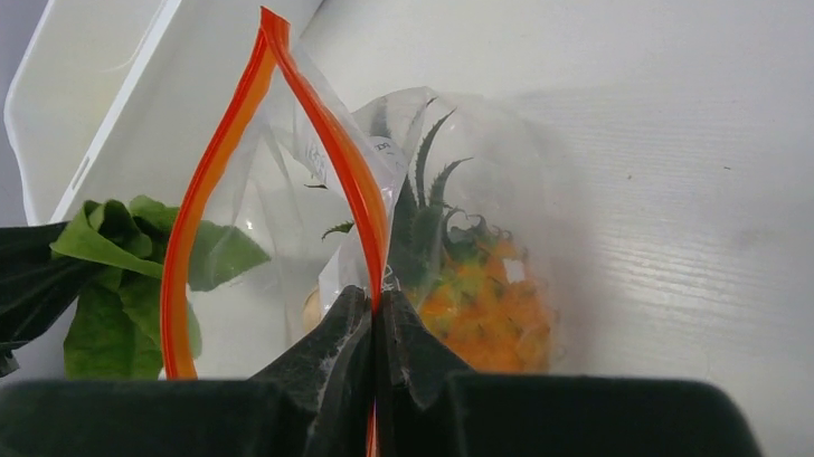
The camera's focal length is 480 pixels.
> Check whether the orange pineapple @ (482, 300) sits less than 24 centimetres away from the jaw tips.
yes
